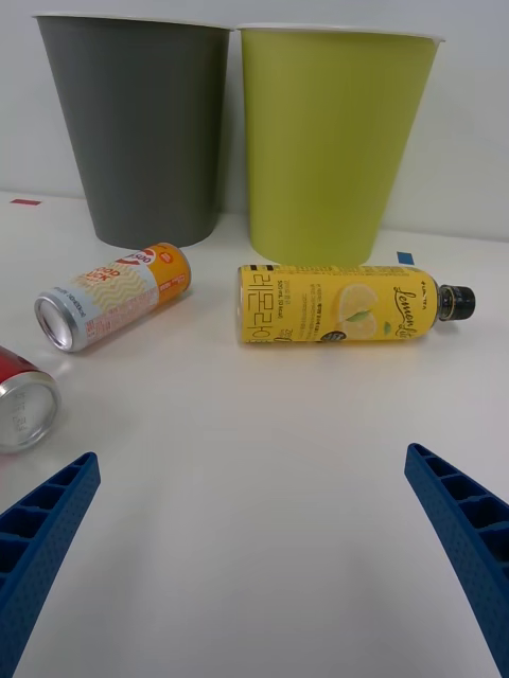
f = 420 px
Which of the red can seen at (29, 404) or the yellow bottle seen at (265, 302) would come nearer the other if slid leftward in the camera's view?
The yellow bottle.
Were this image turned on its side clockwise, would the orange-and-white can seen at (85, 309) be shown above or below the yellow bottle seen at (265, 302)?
Above.
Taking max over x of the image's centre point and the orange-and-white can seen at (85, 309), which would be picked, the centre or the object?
The centre.
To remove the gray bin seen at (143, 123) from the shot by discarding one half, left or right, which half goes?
Left.
